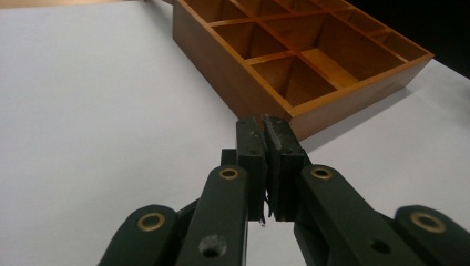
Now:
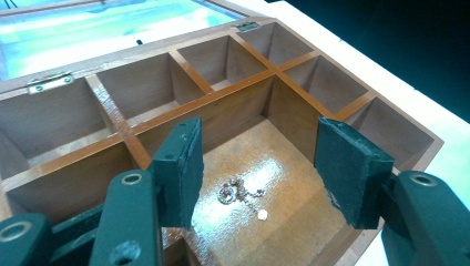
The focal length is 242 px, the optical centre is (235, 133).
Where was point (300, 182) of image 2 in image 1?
[341, 78]
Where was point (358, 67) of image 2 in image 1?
hidden
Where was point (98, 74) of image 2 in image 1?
out of view
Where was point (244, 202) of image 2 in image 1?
hidden
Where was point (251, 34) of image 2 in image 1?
out of view
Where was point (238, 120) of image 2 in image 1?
[302, 41]
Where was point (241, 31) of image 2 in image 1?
out of view
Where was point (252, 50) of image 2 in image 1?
out of view
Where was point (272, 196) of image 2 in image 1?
hidden
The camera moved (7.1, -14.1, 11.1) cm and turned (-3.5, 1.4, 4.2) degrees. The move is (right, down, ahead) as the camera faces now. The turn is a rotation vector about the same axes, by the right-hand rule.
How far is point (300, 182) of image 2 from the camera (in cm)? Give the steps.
In image 1: (341, 78)
Lens distortion: small
With the camera's turn undone = (341, 78) rotated by (3.5, -1.4, -4.2) degrees = (331, 55)
Parallax in y = 55 - 182 = -127 px
Pixels from centre = 55 - 133 = -78 px
Depth = (focal length * move down - pixels from centre * move ahead) / parallax = (242 * (-14.1) - (-78) * 11.1) / (-127) = (-3412.2 - (-865.8)) / (-127) = -2546.4 / (-127) = 20.1 cm
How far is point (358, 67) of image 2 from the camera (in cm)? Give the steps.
In image 1: hidden, so can't triangulate
Estimated depth ≈ 32.9 cm
